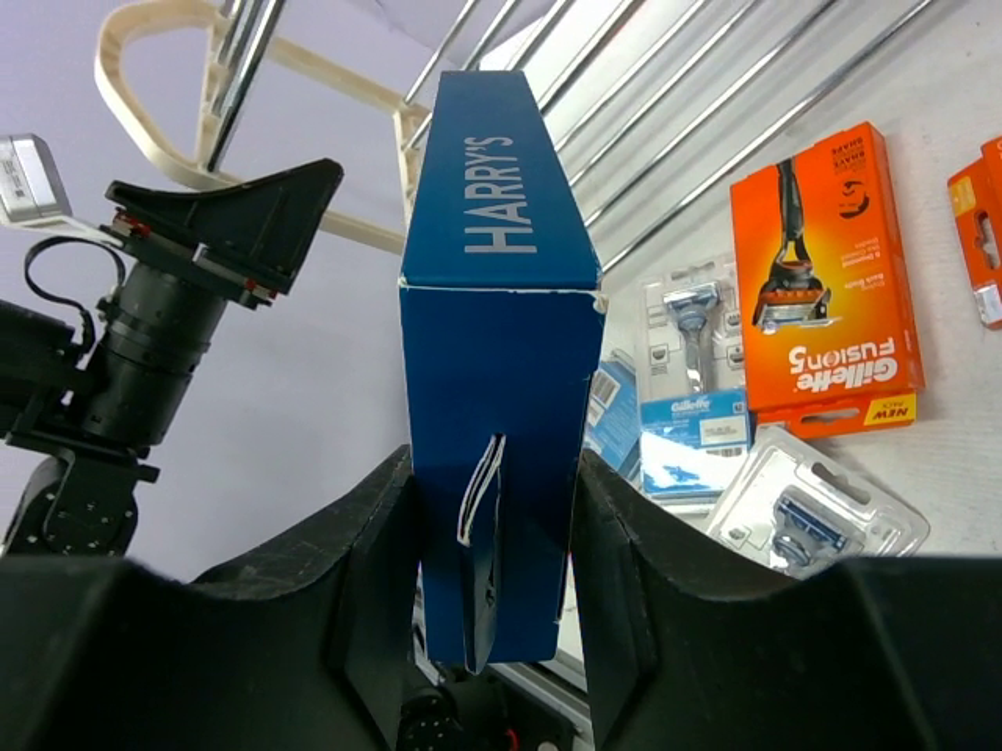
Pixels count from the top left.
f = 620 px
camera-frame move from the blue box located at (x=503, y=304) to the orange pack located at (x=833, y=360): 21 cm to the right, 0 cm down and 28 cm forward
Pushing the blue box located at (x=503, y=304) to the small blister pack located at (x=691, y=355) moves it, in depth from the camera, farther
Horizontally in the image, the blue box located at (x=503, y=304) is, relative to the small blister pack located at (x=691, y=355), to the left.
